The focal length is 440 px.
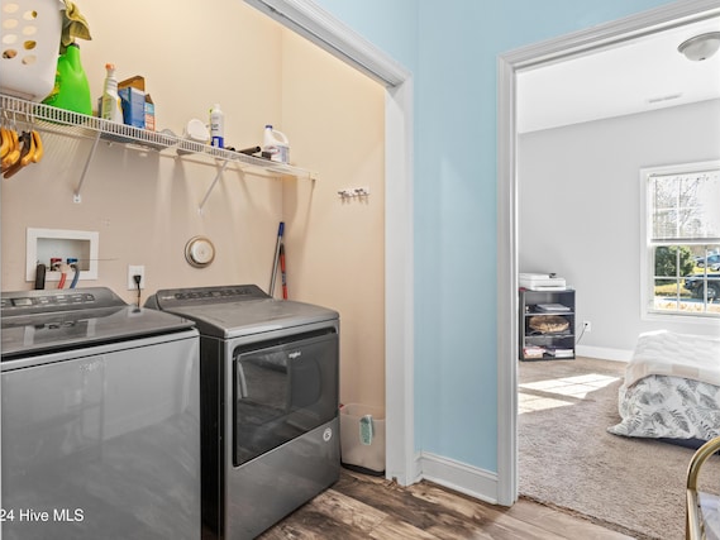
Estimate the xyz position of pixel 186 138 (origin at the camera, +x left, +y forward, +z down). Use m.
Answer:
(0.78, 2.00, -0.59)

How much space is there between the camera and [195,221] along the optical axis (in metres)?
2.28

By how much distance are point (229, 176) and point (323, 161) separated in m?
0.54

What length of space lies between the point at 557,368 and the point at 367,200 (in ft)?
10.7

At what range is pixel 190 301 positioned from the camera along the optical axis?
213cm

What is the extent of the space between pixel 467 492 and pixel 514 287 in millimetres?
1001

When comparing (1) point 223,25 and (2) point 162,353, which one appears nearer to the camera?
(2) point 162,353

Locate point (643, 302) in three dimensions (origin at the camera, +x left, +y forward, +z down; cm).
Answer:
(-308, 466, 36)

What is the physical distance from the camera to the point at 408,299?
2154 mm

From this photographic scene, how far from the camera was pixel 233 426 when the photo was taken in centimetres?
166

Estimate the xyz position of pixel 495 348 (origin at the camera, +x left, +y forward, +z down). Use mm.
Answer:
(-623, 1993, 360)

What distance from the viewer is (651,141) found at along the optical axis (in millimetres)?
4585

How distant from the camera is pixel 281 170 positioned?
239 cm

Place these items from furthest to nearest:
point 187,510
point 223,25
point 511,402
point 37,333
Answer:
point 223,25
point 511,402
point 187,510
point 37,333

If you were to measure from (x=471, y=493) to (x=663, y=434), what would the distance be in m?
1.43

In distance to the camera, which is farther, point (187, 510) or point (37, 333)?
point (187, 510)

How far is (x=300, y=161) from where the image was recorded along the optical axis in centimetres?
268

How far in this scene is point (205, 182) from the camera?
90.9 inches

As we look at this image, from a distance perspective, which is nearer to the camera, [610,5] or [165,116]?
[610,5]

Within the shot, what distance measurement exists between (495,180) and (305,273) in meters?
1.26

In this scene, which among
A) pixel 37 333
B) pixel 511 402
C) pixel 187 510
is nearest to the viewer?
pixel 37 333

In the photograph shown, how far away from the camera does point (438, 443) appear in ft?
7.20

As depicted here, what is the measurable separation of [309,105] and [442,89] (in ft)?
2.82
